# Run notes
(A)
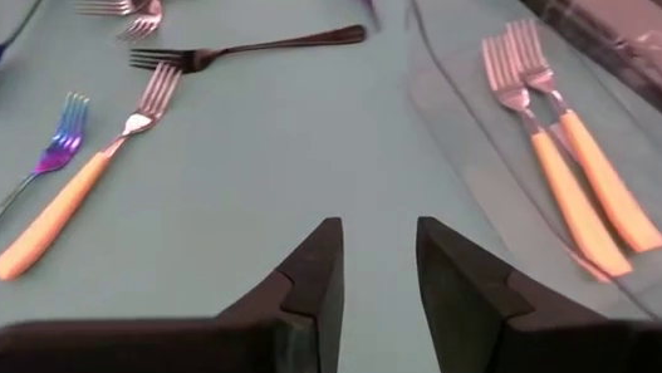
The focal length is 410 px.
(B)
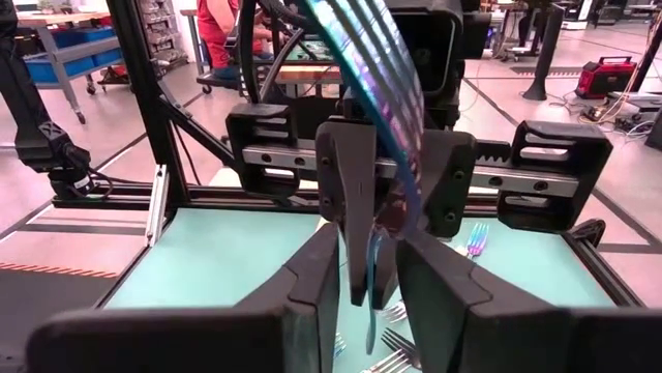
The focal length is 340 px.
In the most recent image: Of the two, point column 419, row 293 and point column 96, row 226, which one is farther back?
point column 96, row 226
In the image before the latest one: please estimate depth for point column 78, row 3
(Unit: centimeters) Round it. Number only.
41
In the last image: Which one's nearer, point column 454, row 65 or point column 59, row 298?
point column 454, row 65
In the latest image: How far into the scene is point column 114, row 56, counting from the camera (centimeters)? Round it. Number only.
378
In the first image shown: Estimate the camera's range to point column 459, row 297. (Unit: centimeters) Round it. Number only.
8
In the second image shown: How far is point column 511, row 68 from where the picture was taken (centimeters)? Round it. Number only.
491
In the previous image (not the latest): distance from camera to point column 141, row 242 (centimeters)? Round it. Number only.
30
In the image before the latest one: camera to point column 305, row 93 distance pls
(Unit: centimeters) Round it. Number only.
35
